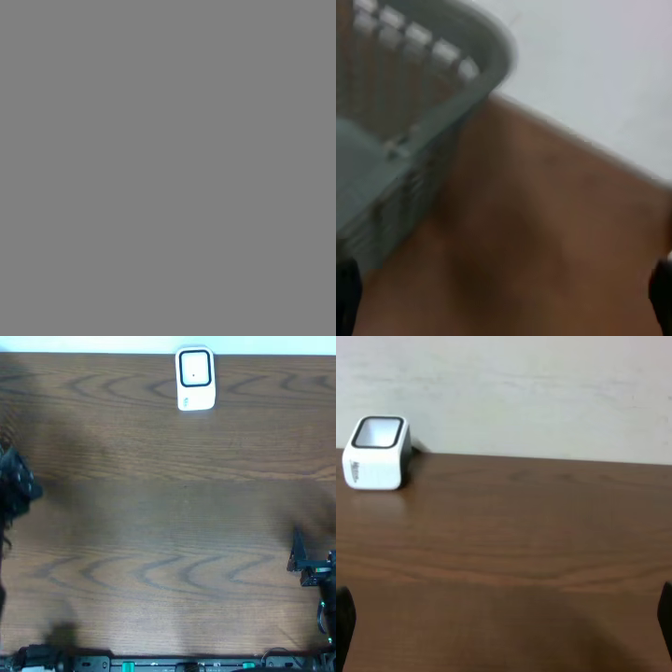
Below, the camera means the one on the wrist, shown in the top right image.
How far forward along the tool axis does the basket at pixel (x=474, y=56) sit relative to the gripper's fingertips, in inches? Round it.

9

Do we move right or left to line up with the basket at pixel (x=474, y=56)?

left

